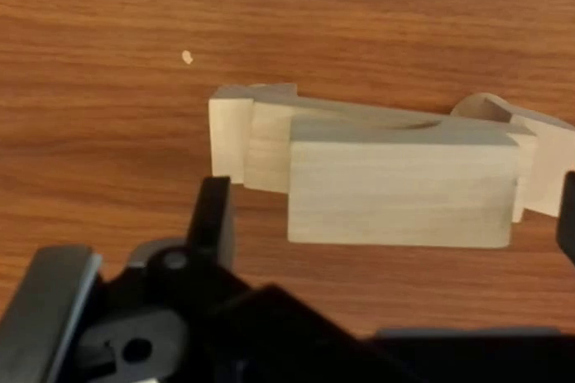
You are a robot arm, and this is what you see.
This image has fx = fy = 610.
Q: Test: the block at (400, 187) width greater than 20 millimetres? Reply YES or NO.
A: YES
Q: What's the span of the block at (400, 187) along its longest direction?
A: 72 millimetres
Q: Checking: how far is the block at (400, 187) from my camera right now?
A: 195 millimetres
